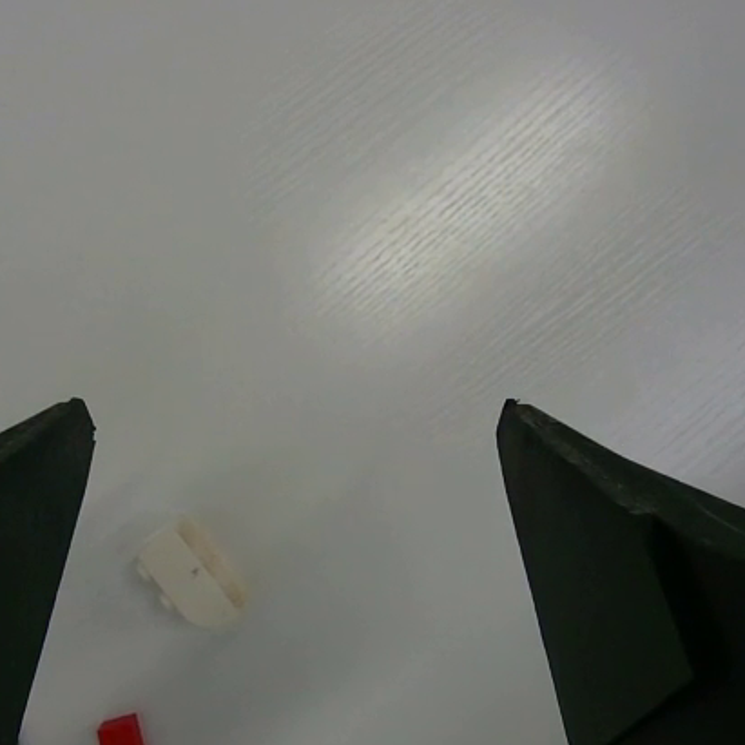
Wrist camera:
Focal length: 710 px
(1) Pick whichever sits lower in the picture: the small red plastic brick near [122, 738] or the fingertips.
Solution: In the picture, the small red plastic brick near [122, 738] appears lower than the fingertips.
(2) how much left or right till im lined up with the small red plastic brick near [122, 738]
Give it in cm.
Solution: Around 8.3 centimetres left.
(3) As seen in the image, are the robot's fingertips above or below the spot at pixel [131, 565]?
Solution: The robot's fingertips appear above the spot at pixel [131, 565] in the image.
